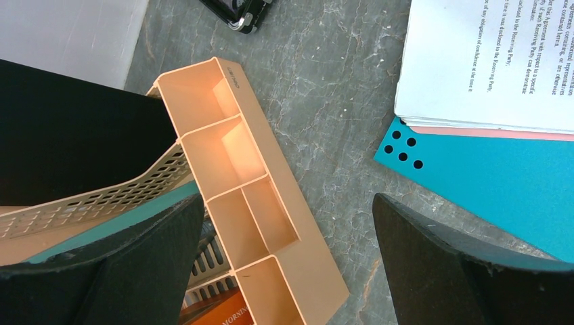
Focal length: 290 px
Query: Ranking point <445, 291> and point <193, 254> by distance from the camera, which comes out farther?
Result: point <193, 254>
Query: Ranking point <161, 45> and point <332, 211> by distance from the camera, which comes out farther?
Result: point <161, 45>
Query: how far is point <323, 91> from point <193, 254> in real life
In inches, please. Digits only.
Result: 9.7
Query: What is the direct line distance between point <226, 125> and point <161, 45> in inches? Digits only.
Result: 9.5
